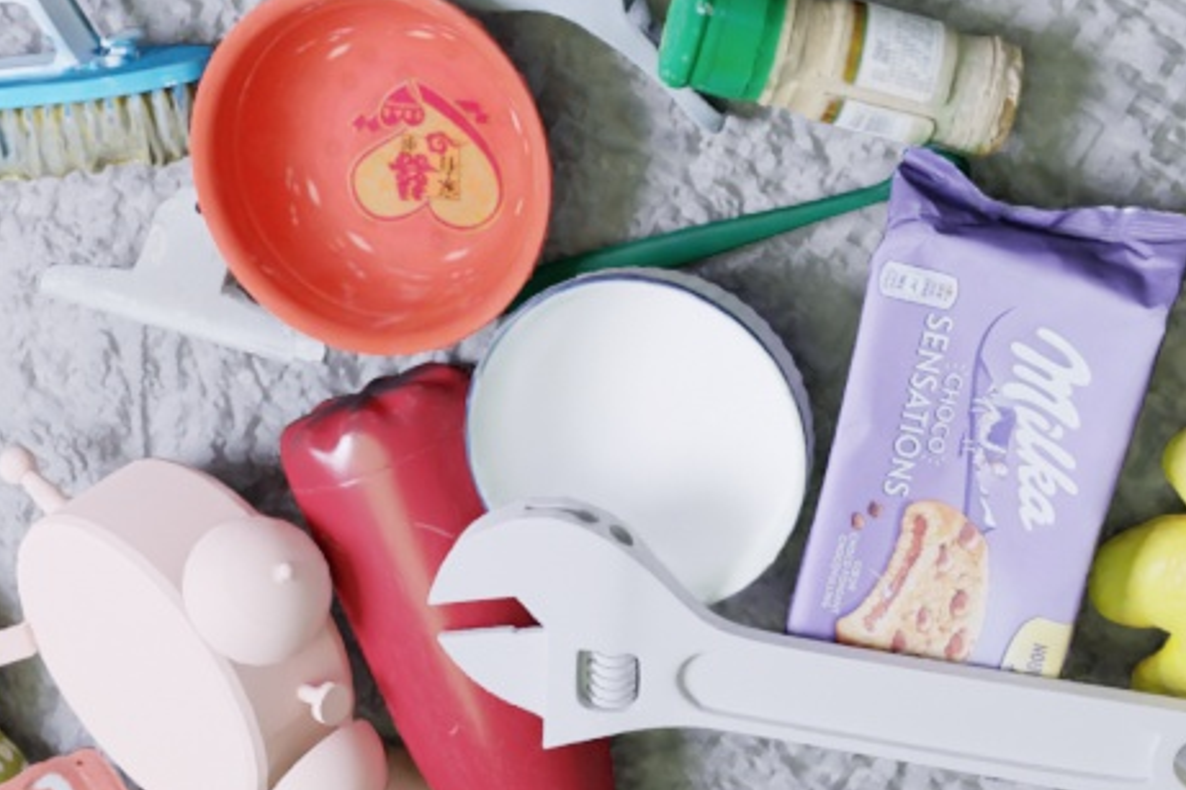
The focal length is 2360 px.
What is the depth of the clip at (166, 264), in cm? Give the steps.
Edge pixels: (41, 274), (325, 356)
Physical size ≈ 10.7 cm
Size in the image = √((325 − 41)² + (356 − 274)²) = 296 px
Distance = focal length × physical size / size in the image = 2360 × 10.7 / 296 = 85.3 cm
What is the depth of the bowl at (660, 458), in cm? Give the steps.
Edge pixels: (466, 436), (812, 436)
Physical size ≈ 11.7 cm
Size in the image = 812 − 466 = 346 px
Distance = focal length × physical size / size in the image = 2360 × 11.7 / 346 = 79.8 cm
